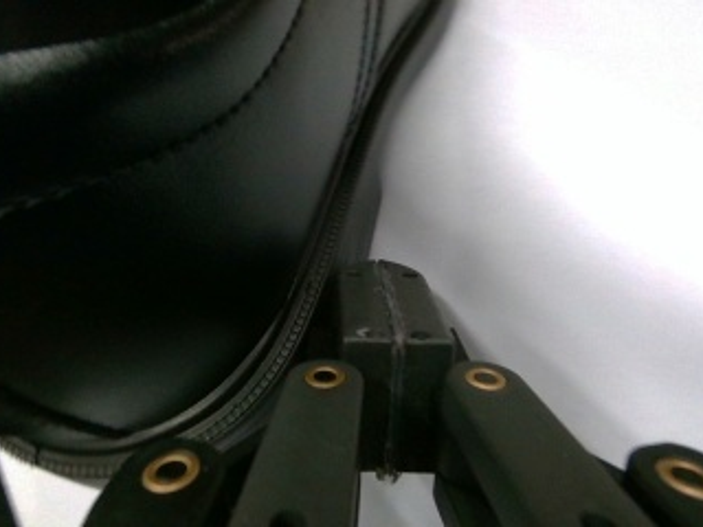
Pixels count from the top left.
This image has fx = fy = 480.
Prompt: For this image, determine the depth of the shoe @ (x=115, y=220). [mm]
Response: 76 mm

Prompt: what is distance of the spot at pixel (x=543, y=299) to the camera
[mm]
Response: 135 mm

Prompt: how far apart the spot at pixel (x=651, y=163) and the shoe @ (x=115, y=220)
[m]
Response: 0.143 m

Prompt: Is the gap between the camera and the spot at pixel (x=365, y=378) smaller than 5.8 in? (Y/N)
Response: Y

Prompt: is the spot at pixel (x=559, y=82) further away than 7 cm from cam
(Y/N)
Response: Y

